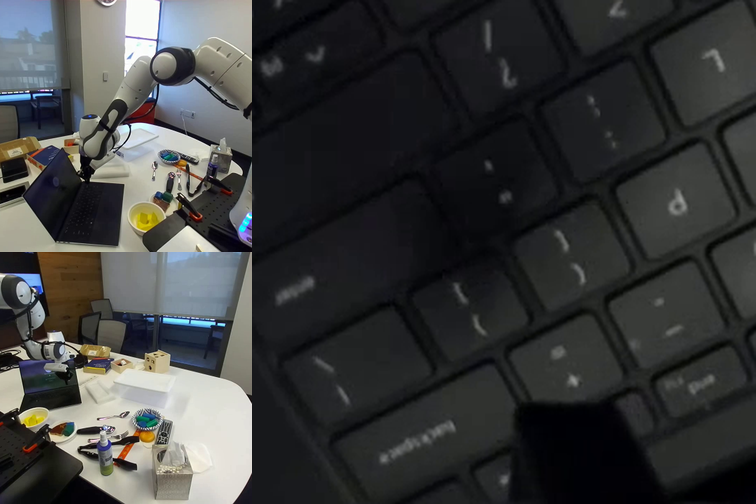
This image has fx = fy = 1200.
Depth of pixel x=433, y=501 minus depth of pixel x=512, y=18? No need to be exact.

Around 1 inch deeper.

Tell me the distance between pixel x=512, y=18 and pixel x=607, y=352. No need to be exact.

~2 inches

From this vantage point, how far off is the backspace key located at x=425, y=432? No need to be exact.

8 inches from the camera.

